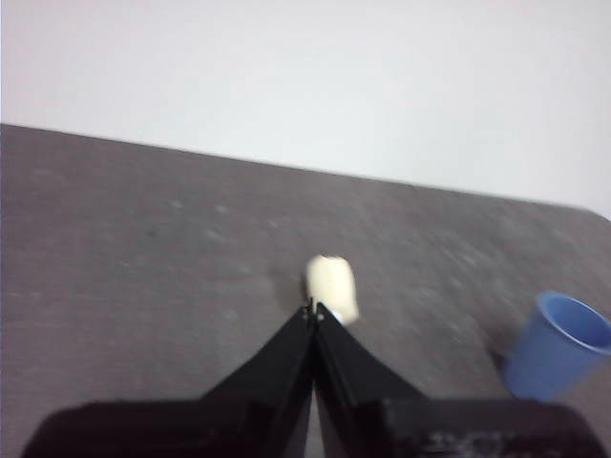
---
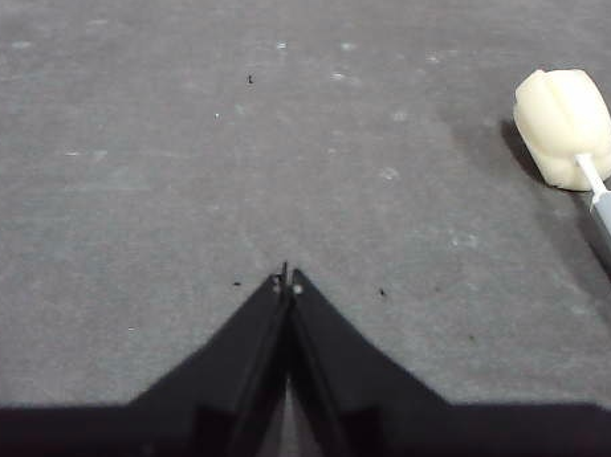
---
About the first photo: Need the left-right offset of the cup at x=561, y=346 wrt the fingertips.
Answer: Right: 23.7cm.
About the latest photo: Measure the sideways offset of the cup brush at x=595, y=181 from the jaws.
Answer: Right: 17.7cm.
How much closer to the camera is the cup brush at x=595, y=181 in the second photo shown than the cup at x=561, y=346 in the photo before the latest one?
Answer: 6.9cm.
